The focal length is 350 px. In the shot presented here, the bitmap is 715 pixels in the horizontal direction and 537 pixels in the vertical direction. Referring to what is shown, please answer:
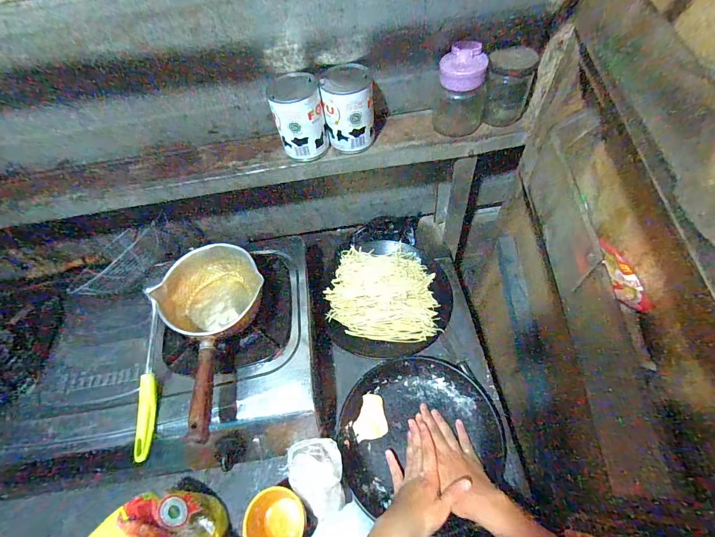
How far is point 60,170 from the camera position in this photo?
1.854 ft

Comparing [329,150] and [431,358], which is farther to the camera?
[431,358]

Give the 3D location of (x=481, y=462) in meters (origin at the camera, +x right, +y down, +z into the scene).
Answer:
(0.188, 0.293, 0.529)

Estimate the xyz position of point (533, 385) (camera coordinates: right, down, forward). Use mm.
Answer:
(295, 195, 585)

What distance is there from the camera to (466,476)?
494mm

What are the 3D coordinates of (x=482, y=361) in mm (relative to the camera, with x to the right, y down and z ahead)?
(228, 170, 641)

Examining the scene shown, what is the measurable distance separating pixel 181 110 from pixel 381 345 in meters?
0.52

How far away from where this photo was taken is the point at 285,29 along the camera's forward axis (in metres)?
0.46

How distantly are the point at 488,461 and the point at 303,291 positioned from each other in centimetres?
40.3

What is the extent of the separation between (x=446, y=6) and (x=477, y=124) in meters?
0.16

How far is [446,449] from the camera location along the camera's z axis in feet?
1.76

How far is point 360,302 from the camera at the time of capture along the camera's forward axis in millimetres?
705

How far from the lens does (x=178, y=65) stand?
0.50 m

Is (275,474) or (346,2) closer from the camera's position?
(346,2)

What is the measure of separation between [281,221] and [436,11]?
0.47m

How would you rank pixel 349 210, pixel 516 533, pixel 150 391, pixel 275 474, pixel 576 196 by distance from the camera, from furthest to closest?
pixel 349 210 → pixel 275 474 → pixel 150 391 → pixel 576 196 → pixel 516 533

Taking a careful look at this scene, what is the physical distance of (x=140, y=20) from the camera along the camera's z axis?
0.45m

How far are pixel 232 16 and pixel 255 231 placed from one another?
0.40 metres

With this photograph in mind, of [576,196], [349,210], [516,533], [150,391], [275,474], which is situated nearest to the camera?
[516,533]

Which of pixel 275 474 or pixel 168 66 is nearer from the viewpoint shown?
pixel 168 66

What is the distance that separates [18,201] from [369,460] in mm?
715

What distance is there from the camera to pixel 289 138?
519mm

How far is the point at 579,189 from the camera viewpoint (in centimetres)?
46.2
